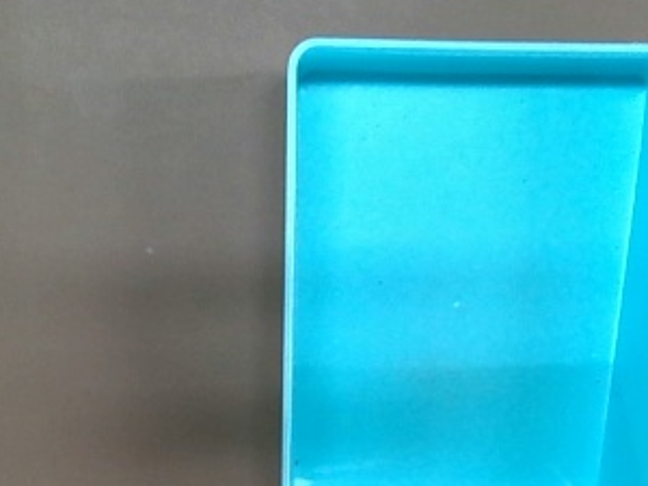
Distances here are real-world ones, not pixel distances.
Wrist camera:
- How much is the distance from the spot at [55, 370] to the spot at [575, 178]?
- 0.363 metres
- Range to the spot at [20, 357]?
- 0.540 metres
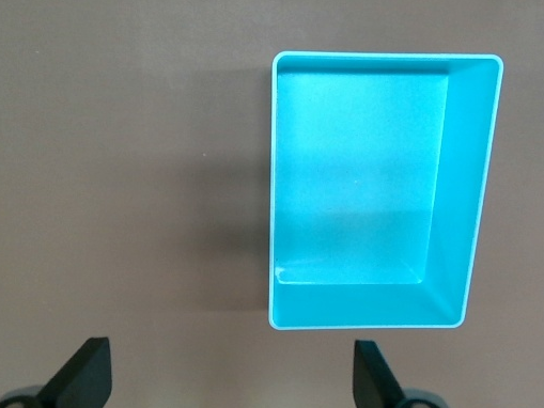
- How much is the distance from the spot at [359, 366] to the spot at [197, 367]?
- 0.543 metres
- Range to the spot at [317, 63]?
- 0.484 metres
